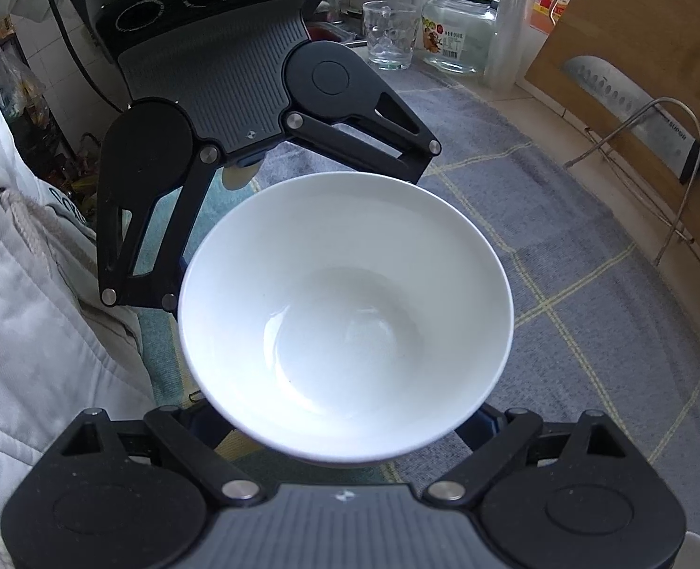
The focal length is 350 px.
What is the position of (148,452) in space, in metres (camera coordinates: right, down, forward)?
(-0.056, 0.046, 0.077)

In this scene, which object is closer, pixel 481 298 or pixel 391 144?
pixel 481 298

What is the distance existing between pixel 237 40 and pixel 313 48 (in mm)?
35

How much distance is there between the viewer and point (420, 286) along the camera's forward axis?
14.0cm

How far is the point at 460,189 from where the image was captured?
11.64 inches

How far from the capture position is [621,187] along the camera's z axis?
0.318 m

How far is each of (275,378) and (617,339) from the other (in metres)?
0.259

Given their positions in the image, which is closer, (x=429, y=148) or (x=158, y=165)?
(x=158, y=165)

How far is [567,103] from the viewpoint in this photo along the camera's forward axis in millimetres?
306

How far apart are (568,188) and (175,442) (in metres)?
0.386

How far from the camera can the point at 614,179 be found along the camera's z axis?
0.326 meters

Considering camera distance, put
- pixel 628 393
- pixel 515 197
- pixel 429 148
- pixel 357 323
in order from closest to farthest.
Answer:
pixel 357 323, pixel 429 148, pixel 628 393, pixel 515 197

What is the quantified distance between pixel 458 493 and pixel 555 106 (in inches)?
21.32

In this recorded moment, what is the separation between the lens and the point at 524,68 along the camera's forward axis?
1.315 feet

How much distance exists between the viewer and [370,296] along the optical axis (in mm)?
149

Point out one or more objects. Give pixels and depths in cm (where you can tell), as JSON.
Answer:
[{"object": "glass", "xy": [388, 35]}, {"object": "wire rack", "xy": [639, 107]}, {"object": "jar", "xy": [460, 32], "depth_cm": 39.1}, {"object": "cutting board", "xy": [639, 56]}]

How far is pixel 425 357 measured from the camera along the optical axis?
12.8 cm

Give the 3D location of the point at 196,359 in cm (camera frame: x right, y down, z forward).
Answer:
(-4.4, 2.1, 9.3)
